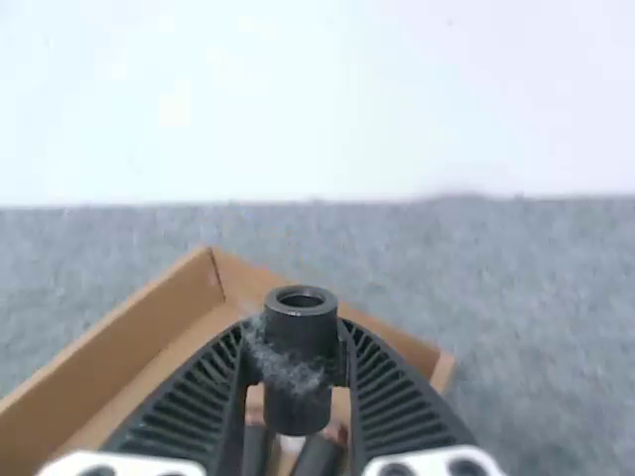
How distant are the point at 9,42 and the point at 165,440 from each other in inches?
12.51

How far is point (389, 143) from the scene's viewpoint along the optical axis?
326mm

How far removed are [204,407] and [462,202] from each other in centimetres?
30.4

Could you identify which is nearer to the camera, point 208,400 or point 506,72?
point 208,400

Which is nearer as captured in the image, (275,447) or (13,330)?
(275,447)

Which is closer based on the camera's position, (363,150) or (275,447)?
(275,447)

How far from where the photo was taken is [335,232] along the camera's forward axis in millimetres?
330

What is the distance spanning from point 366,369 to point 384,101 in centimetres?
24.2

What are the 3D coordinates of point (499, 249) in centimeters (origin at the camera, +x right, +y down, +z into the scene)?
(12.1, 0.8, 31.4)

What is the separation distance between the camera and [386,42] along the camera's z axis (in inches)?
11.11

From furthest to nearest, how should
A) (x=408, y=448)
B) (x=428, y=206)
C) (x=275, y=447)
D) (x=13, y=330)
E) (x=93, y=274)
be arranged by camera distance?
(x=428, y=206) → (x=93, y=274) → (x=13, y=330) → (x=275, y=447) → (x=408, y=448)

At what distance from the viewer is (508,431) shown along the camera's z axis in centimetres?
21.5

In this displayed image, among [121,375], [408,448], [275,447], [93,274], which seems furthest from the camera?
[93,274]

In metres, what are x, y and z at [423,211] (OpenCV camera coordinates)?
(0.074, -0.021, 0.346)

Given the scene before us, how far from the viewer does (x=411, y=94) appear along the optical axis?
0.303 m

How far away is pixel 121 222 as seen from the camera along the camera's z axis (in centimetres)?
34.8

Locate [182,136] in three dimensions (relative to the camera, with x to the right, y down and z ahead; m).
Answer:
(-0.106, -0.074, 0.327)

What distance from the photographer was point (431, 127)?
31.8 centimetres

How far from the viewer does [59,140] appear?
33.1cm

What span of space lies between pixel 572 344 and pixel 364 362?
202 millimetres

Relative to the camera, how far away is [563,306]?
0.277 metres

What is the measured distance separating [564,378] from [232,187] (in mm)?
258

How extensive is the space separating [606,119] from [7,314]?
417 mm
